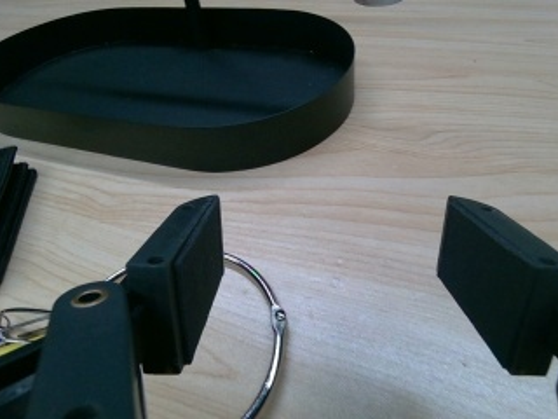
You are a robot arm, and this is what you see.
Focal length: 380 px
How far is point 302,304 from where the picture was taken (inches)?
5.9
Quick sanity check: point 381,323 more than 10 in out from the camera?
No
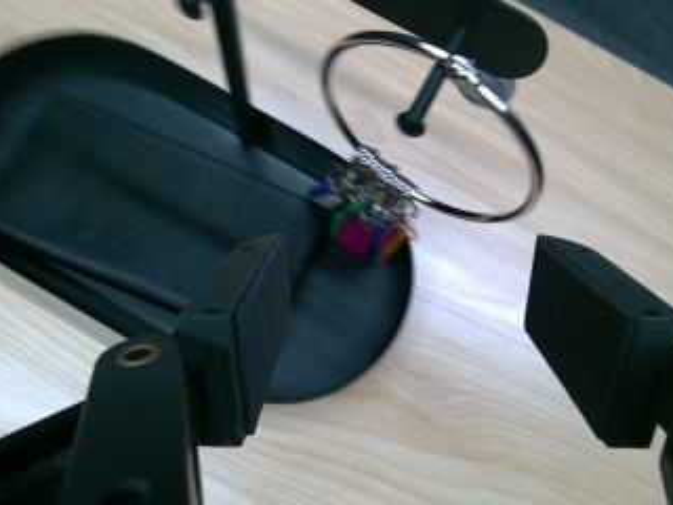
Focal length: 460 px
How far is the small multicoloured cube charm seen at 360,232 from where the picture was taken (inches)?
11.4
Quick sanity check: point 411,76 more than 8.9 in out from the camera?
Yes
